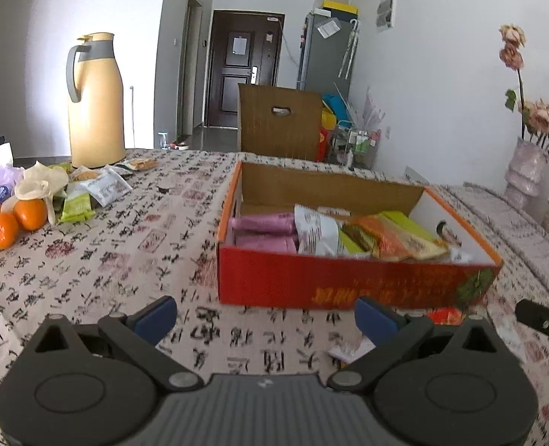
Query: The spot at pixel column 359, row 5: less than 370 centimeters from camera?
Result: Yes.
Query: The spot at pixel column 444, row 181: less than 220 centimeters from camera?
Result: Yes.
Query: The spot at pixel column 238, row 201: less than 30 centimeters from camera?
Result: No.
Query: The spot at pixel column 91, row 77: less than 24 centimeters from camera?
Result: No.
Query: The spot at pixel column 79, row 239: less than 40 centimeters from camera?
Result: Yes.
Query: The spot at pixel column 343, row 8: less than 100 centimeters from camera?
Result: No.
